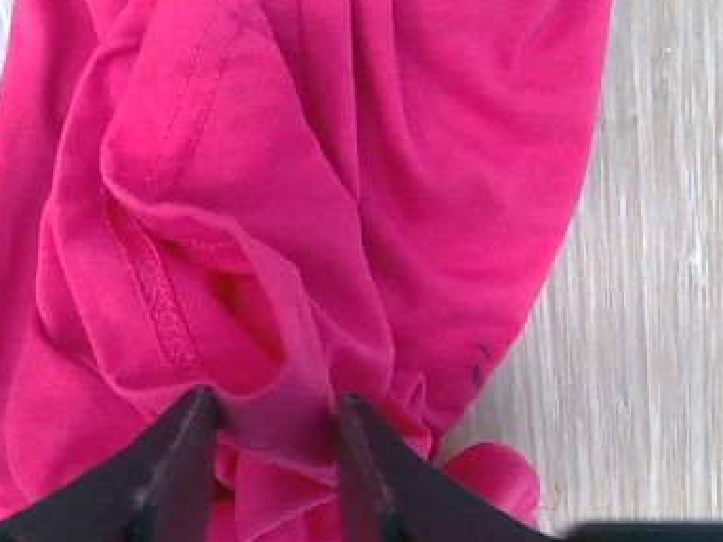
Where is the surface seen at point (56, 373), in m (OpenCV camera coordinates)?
(-0.071, 0.024, 0.167)

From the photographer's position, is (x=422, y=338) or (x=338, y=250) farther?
(x=422, y=338)

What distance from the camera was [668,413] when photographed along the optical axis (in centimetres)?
28.0

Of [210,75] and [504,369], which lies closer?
[210,75]

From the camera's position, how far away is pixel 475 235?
231mm

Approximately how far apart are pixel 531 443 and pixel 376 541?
0.659 ft

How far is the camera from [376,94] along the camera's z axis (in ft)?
0.685

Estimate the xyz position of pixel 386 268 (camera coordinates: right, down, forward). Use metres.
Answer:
(0.007, -0.001, 0.223)

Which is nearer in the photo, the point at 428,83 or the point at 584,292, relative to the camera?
the point at 428,83

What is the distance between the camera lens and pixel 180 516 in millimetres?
94

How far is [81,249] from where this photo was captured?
0.166m

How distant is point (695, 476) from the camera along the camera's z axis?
11.39 inches

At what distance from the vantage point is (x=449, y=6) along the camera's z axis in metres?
0.217

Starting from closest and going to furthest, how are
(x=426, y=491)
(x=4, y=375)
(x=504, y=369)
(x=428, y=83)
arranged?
(x=426, y=491) → (x=4, y=375) → (x=428, y=83) → (x=504, y=369)

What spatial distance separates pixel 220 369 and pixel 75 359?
0.035 m

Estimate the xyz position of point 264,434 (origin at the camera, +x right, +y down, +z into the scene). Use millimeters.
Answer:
(-20, 33, 149)

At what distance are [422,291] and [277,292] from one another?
72 mm

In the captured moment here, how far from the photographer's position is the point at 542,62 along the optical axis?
23.0cm

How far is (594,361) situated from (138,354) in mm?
168

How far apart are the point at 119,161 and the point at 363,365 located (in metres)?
0.080

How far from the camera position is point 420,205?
224 mm

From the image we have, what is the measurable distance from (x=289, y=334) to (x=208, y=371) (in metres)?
0.021

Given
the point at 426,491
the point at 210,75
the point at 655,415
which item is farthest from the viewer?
the point at 655,415
